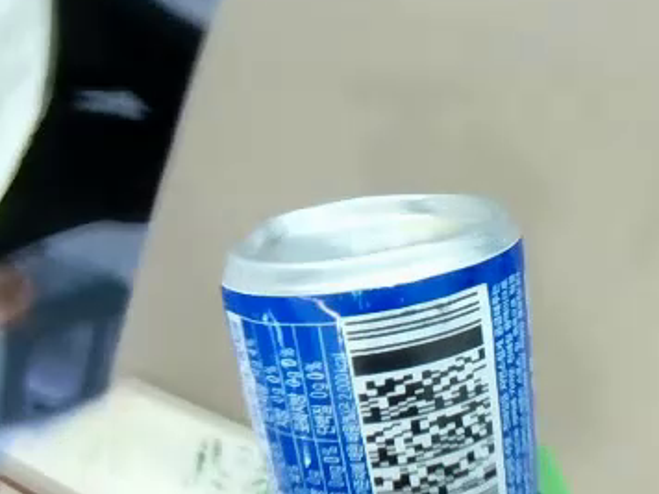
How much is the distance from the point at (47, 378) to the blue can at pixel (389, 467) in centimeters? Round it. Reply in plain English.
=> Close to 139 cm.
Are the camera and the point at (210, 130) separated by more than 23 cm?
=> yes
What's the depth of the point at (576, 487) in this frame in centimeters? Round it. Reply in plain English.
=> About 49 cm.
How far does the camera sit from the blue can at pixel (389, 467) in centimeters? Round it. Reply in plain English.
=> It's roughly 10 cm from the lens.
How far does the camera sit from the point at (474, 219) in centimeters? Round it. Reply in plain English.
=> Close to 10 cm.
